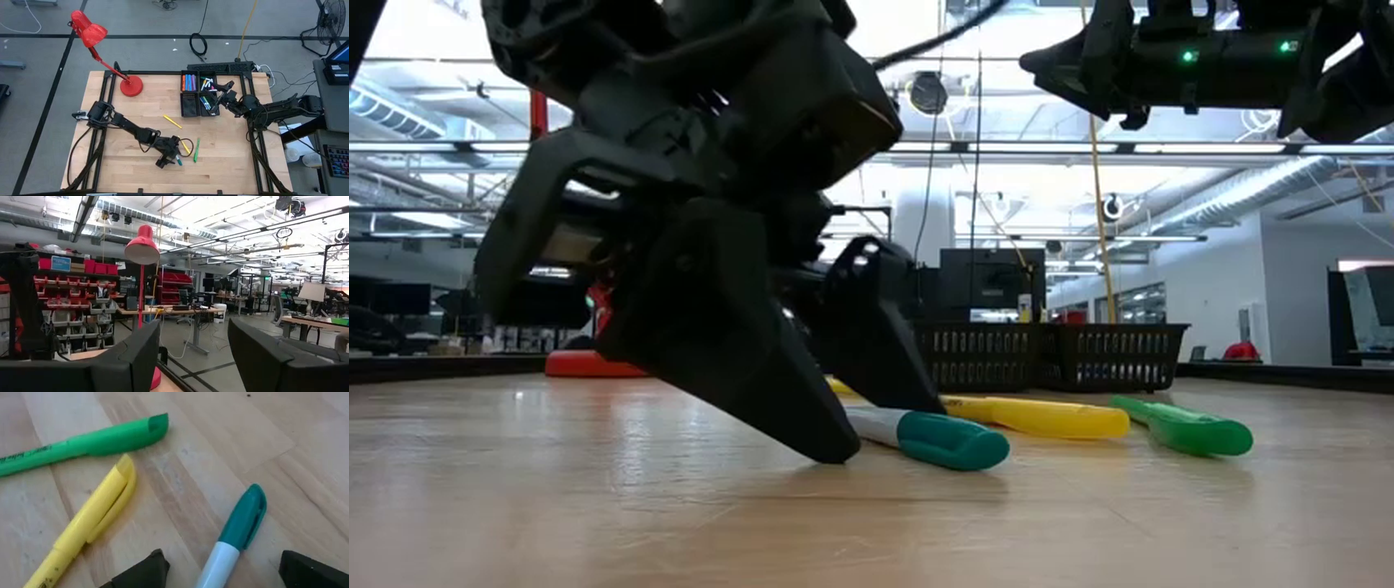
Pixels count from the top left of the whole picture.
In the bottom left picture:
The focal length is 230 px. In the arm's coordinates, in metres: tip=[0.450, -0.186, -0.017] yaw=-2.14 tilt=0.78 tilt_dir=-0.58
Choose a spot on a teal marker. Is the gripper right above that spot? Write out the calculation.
Teal marker: at (224, 563)
Where the gripper would land: (222, 559)
Offset right in the picture ≈ 0.000 m
Offset up in the picture ≈ -0.004 m
Picture right, in the arm's axes = (cos(yaw), sin(yaw)) = (cos(-2.14), sin(-2.14)) = (-0.539, -0.842)
Picture up, in the arm's axes = (-sin(yaw), cos(yaw)) = (0.842, -0.539)
Move = offset right · picture right + offset up · picture up = 0.000 · (-0.539, -0.842) + (-0.004) · (0.842, -0.539) = (-0.003, 0.002) m
Target = tip + move = (0.450, -0.186) + (-0.003, 0.002) = (0.447, -0.184) m
Distance to move = √((-0.003)² + 0.002²) = 0.004 m
Lined up (within 0.02 m)? 0.004 < 0.02, so yes
